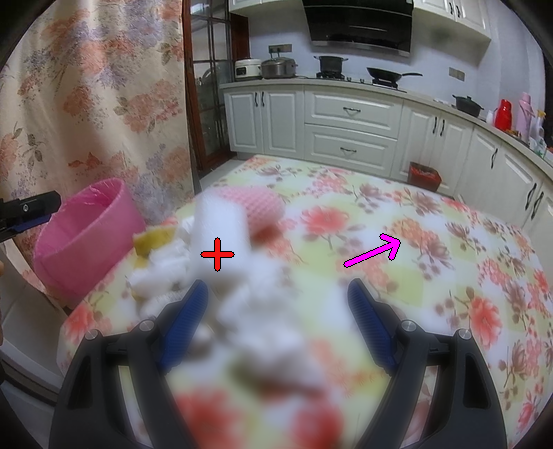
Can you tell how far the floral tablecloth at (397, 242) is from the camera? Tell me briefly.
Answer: The depth of the floral tablecloth at (397, 242) is 27.6 centimetres.
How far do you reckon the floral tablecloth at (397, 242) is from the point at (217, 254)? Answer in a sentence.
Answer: The floral tablecloth at (397, 242) and the point at (217, 254) sit about 24.7 centimetres from each other.
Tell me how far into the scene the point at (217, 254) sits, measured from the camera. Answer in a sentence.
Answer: The distance between the camera and the point at (217, 254) comes out to 17.5 centimetres.
